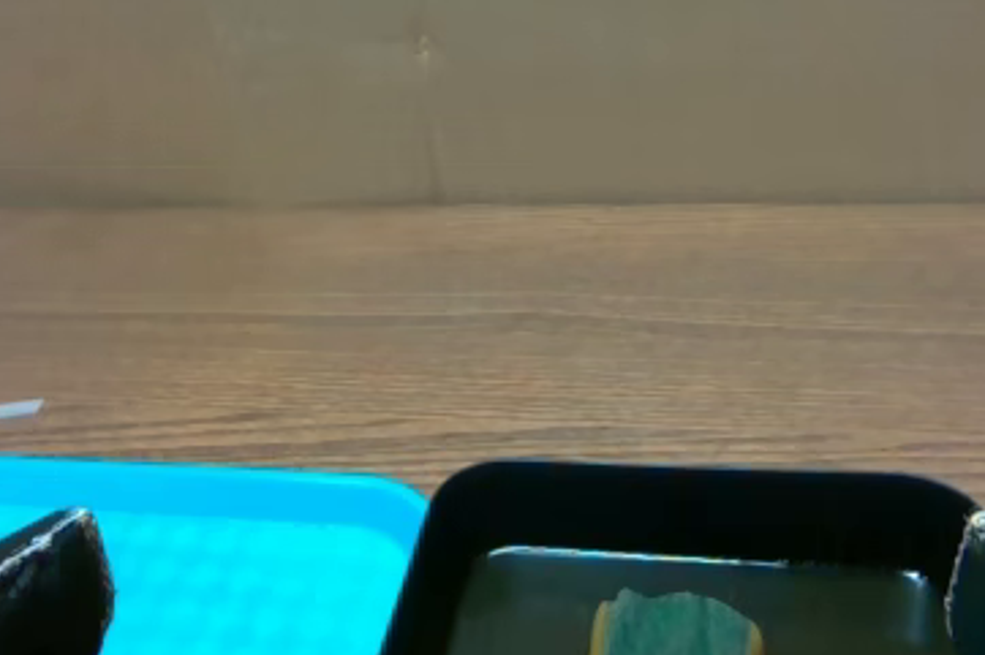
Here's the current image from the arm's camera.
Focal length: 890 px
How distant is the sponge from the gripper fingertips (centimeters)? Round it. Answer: 19cm
